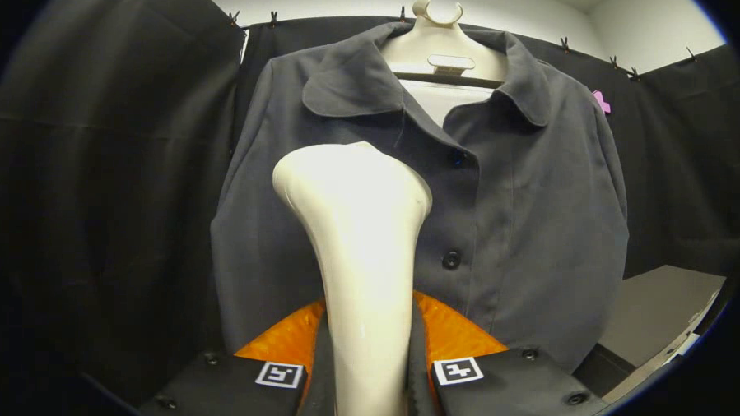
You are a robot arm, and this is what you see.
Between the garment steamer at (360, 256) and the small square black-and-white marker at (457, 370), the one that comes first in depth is the small square black-and-white marker.
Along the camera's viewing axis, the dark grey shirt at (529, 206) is 23 centimeters out.
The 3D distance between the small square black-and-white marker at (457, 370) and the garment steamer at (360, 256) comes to 7 centimeters.
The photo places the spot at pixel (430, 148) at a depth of 23 centimeters.
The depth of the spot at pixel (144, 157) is 53 centimeters.
